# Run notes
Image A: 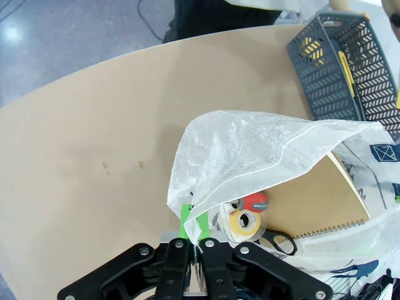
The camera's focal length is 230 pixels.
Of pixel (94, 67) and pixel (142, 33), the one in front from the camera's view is pixel (94, 67).
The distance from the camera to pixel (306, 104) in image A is 45.7 centimetres.
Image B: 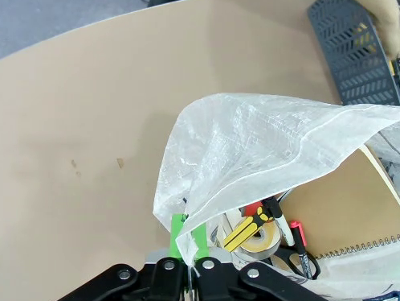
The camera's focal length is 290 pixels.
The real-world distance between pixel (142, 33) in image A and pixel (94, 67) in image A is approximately 103.9 centimetres.
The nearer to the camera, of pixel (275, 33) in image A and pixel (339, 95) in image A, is pixel (339, 95) in image A.
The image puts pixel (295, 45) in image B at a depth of 44.4 centimetres.
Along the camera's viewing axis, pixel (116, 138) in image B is 36.2 centimetres out.
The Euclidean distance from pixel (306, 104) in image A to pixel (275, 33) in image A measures 18.0 centimetres.
